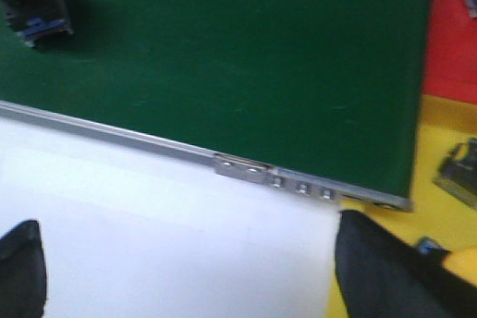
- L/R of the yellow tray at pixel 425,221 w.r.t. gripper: right
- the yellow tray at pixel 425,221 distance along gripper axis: 175 millimetres
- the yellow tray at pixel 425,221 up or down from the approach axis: down
